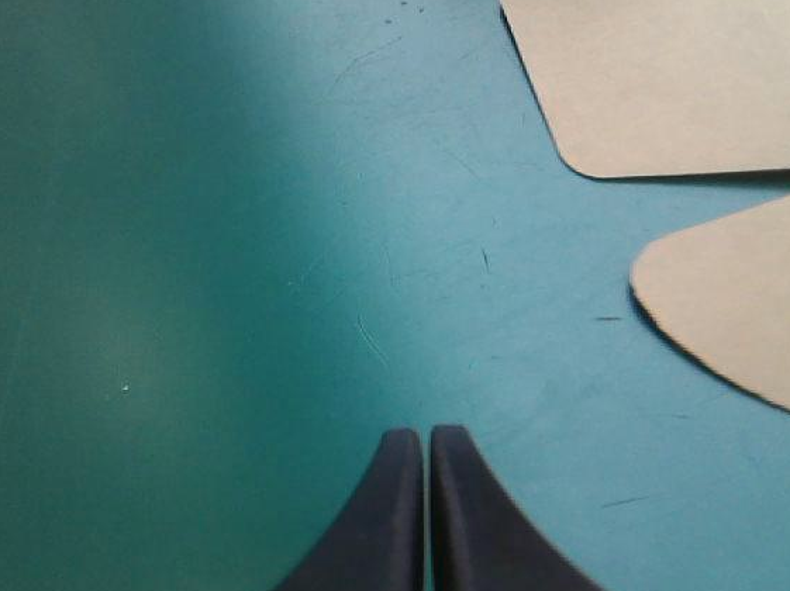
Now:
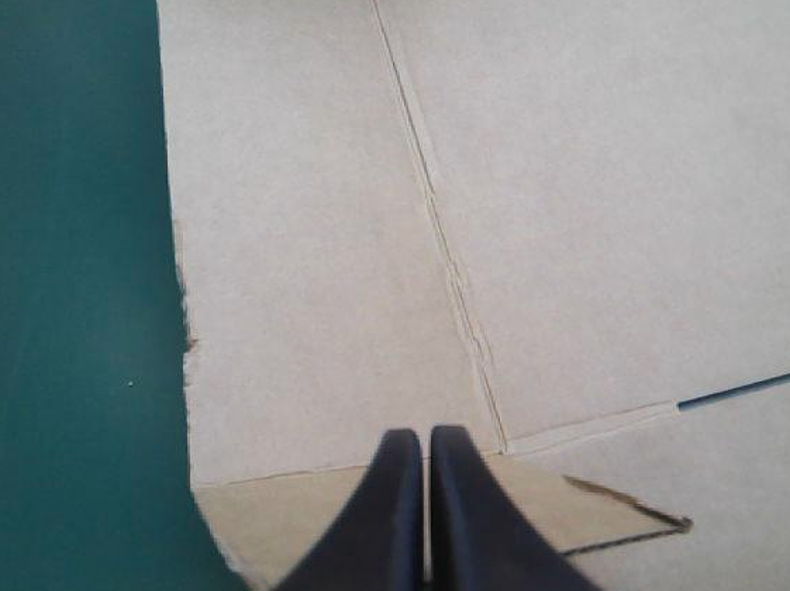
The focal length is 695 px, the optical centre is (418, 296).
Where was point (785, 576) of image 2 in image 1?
[783, 571]
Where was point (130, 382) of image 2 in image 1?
[126, 385]
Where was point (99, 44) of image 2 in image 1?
[92, 48]
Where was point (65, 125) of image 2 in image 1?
[59, 130]
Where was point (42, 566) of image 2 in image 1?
[41, 571]
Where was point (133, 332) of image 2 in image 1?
[129, 336]
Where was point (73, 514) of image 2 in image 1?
[71, 519]
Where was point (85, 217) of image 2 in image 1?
[79, 221]
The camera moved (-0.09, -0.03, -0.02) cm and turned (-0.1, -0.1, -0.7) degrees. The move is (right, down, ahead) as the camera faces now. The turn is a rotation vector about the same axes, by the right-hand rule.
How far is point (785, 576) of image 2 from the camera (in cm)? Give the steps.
Same point in image 1: (783, 571)
Lens distortion: small
Corrected for the turn = (783, 571) rotated by (0.1, 0.1, 0.7) degrees = (781, 574)
Parallax in x = 781 - 785 = -4 px, too small to triangulate
Depth ≈ 20.4 cm
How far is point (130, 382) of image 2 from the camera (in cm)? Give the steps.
Same point in image 1: (126, 385)
Lens distortion: small
Corrected for the turn = (126, 385) rotated by (0.1, 0.1, 0.7) degrees = (126, 380)
Parallax in x = 126 - 130 = -4 px, too small to triangulate
Depth ≈ 26.1 cm
